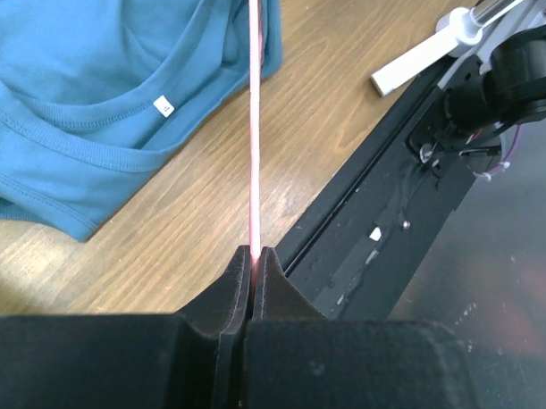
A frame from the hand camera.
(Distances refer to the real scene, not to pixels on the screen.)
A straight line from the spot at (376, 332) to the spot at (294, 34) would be 16.6 inches long.
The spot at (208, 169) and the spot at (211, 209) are 1.6 inches apart.
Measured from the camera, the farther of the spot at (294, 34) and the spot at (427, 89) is the spot at (427, 89).
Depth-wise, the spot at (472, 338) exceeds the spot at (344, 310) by 2.5 inches.
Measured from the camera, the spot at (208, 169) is 13.4 inches away.
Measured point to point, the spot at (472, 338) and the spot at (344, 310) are 7.7 inches apart.
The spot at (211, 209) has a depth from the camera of 13.3 inches.
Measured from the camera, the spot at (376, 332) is 1.3 inches away.
